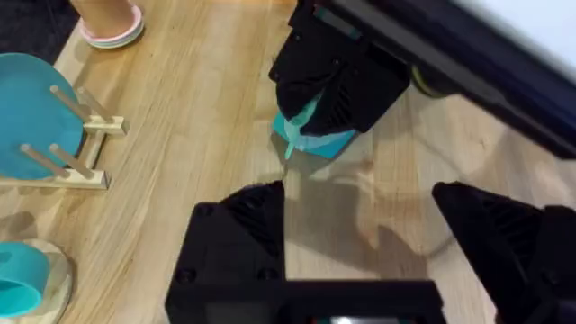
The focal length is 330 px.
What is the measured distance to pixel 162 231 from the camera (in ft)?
1.050

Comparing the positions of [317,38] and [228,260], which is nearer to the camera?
[228,260]

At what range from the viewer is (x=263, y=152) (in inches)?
14.13

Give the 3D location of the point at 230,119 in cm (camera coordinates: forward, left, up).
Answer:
(38.0, 6.3, 5.3)

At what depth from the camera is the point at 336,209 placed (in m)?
0.328

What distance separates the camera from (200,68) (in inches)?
16.35

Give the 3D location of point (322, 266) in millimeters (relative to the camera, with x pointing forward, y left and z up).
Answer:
(302, -34, -94)

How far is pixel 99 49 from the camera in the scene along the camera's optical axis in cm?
43.3

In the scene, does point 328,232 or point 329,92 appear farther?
point 328,232

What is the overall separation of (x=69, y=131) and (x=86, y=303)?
17.4 centimetres

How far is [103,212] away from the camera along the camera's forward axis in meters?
0.330

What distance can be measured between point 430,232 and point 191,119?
28.3cm

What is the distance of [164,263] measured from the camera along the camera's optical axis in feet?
1.006

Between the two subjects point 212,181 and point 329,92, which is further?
point 212,181

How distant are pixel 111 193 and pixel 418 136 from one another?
0.335m

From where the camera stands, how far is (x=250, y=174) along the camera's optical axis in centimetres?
34.7

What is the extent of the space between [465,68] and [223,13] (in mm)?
452

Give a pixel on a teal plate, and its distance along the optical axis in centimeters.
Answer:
(27,117), 30.0 centimeters
